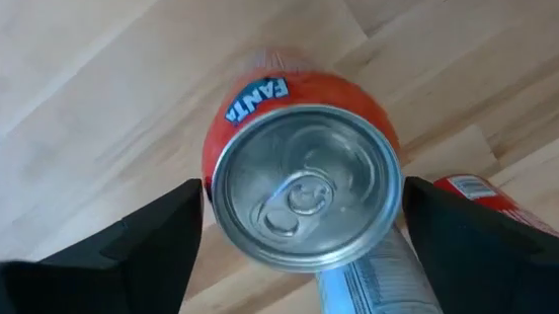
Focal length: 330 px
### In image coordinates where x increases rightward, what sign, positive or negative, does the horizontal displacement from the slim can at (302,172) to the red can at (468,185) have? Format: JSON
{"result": "positive"}

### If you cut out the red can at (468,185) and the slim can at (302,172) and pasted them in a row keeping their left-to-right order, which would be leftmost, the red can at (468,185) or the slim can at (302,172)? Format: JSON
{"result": "the slim can"}

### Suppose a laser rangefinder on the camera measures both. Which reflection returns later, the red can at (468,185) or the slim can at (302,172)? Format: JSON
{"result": "the red can"}

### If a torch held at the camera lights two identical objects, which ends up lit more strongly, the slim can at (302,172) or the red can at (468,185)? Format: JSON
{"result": "the slim can"}

